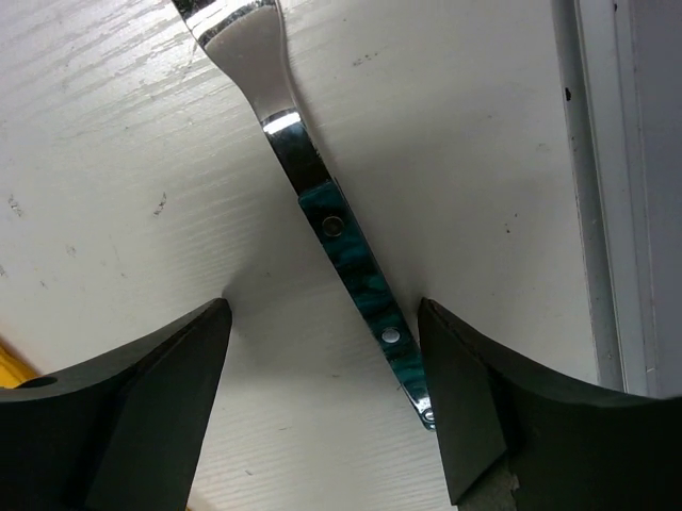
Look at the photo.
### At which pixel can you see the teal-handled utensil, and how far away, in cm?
(341, 238), 13.2 cm

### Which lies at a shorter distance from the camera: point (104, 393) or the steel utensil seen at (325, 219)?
Point (104, 393)

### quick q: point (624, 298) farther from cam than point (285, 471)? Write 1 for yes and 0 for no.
0

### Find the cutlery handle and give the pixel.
(358, 261)

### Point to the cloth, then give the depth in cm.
Cloth not visible

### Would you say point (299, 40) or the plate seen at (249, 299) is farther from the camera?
Can't see any plate

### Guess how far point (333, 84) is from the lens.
11.4 cm

